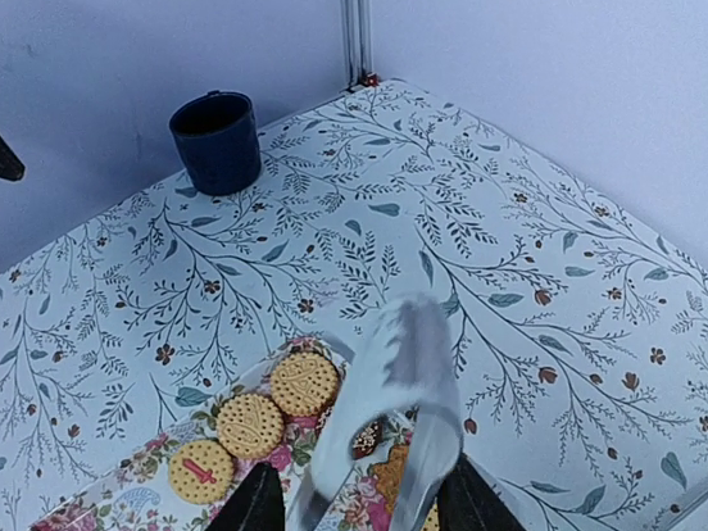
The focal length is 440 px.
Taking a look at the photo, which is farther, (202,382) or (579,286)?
(579,286)

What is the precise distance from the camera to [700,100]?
0.951 ft

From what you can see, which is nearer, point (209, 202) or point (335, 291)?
point (335, 291)

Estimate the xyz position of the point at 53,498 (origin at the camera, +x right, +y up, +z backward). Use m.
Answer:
(-0.232, -0.182, -0.250)

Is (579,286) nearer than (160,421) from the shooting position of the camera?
No

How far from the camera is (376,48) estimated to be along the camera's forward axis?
61.8cm

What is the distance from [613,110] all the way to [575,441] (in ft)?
1.06

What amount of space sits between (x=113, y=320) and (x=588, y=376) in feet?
1.34

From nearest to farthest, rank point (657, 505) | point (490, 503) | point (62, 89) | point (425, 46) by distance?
point (490, 503) < point (657, 505) < point (62, 89) < point (425, 46)

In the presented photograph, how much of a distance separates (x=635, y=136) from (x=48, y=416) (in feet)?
2.01

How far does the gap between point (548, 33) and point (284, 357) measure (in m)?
0.41

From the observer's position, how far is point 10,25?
1.031 feet

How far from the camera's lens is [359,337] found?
0.34m

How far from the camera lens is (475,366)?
31.6cm

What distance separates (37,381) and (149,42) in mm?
392

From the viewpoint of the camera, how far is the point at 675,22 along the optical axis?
0.27m

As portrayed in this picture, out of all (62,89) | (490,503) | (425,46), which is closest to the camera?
(490,503)

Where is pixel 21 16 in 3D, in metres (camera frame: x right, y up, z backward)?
(-0.355, 0.262, -0.317)

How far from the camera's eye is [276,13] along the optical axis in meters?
0.52

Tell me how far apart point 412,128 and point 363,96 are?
10.6cm

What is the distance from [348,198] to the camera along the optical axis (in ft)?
1.46

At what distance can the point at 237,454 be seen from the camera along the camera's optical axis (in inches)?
10.64

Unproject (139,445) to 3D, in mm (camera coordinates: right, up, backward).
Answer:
(-162, -137, -284)
